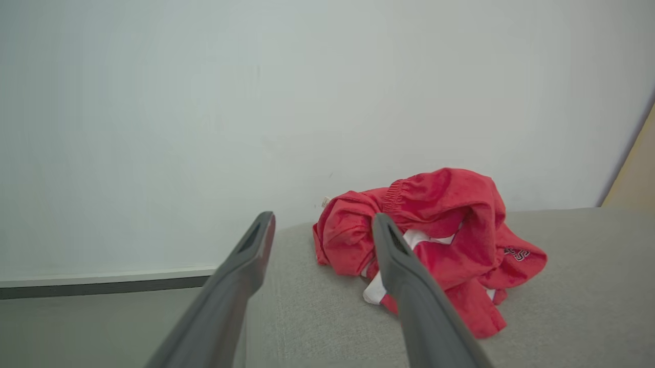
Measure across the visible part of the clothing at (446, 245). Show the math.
Real span ~ 26.1 cm
Edges: (323, 209), (538, 273)
Span in pixels = sqrt((538 - 323)**2 + (273 - 209)**2) = 224 px
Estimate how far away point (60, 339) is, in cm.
54.7
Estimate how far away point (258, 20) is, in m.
0.502
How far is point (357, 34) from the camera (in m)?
0.553
